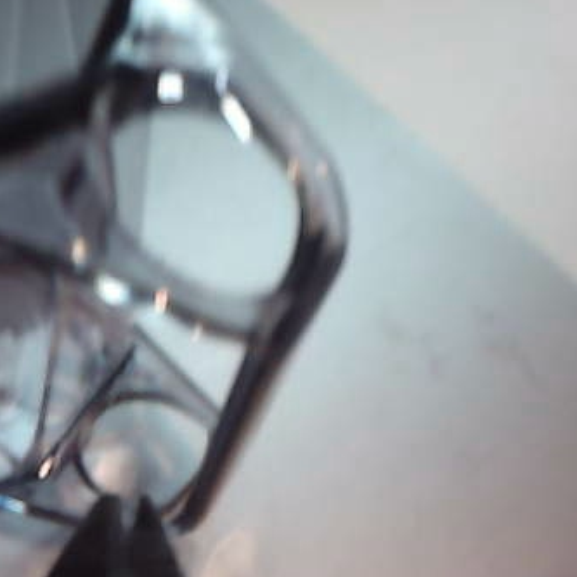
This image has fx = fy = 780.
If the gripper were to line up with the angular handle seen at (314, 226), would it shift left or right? right
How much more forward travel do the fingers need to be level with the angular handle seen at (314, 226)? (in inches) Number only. 4.2
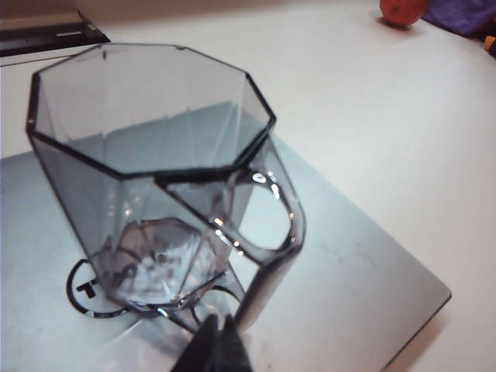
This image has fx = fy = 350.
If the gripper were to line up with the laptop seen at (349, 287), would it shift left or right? right
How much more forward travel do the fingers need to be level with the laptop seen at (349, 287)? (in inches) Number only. 3.4
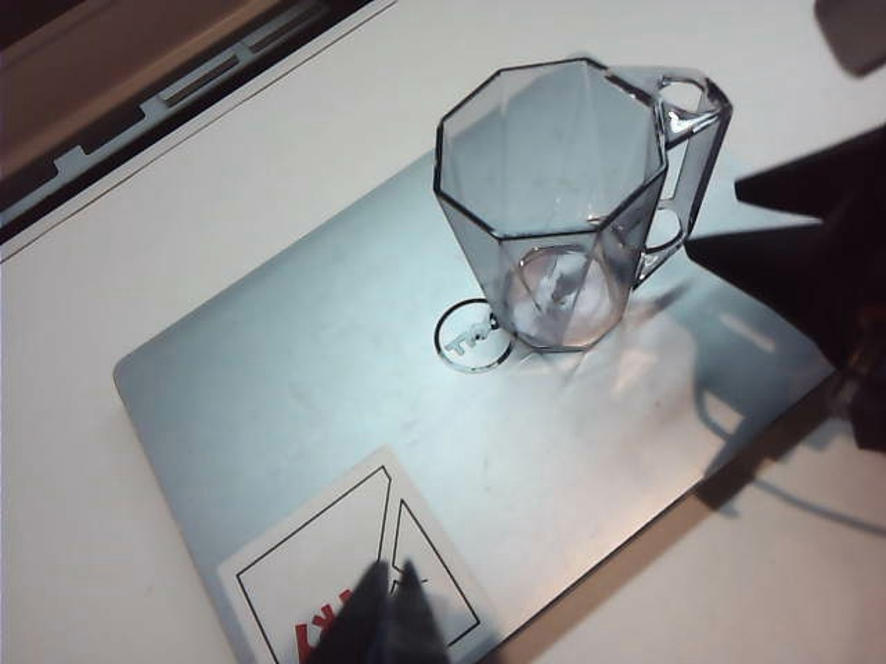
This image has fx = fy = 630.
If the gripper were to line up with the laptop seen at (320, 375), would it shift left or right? left
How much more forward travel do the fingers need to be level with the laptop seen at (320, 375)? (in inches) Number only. 7.6
